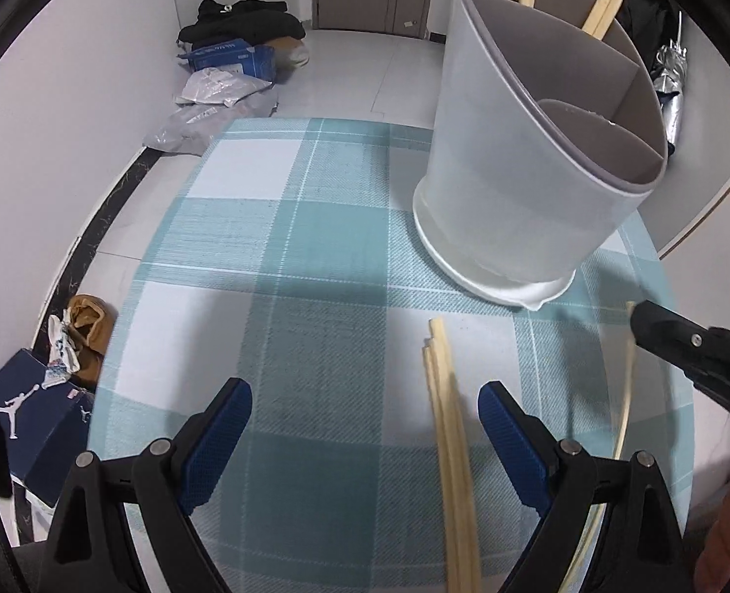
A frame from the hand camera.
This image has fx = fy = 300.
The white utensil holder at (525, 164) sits 8.5cm from the camera.
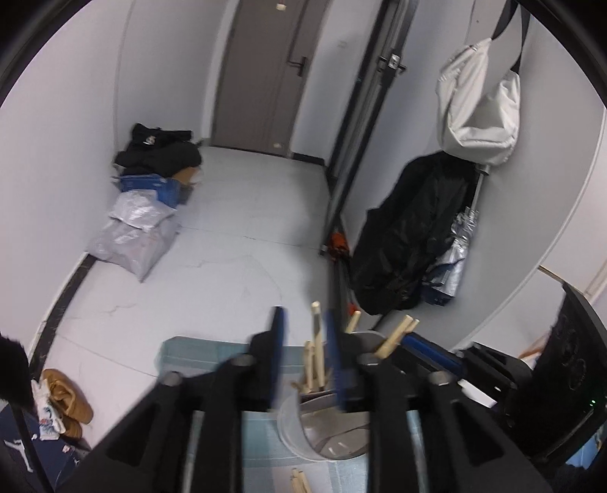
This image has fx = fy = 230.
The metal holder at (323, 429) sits 17.8cm from the camera.
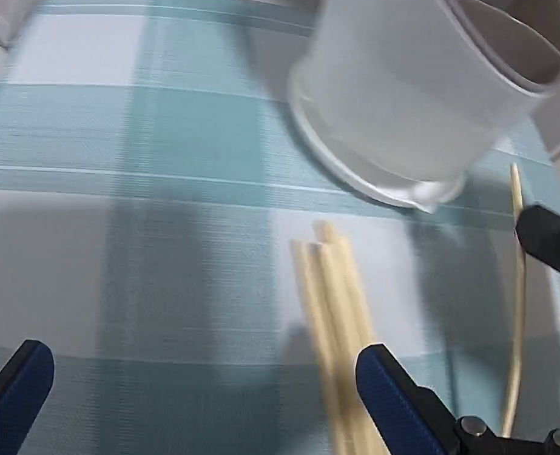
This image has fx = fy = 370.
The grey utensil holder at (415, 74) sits 11.7cm from the camera.
